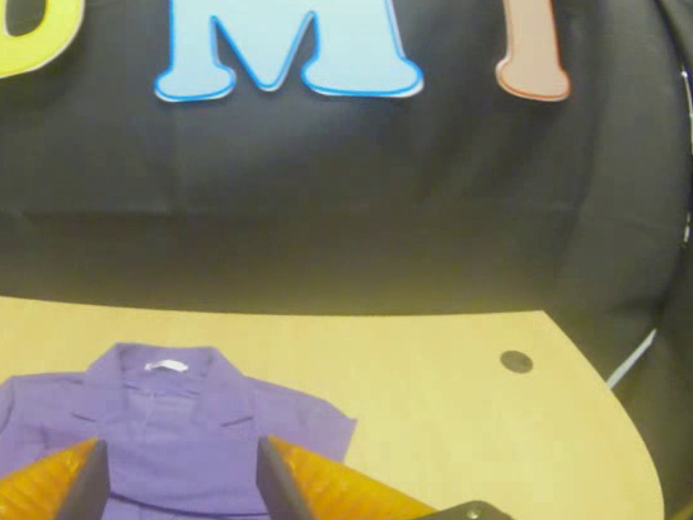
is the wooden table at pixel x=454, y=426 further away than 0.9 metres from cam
No.
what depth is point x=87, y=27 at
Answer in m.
0.418
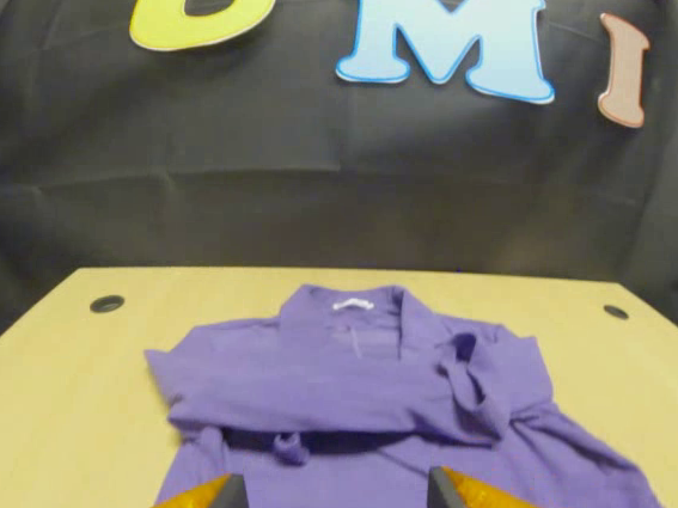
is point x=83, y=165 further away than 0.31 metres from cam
Yes.
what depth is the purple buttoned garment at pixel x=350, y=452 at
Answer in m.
0.277
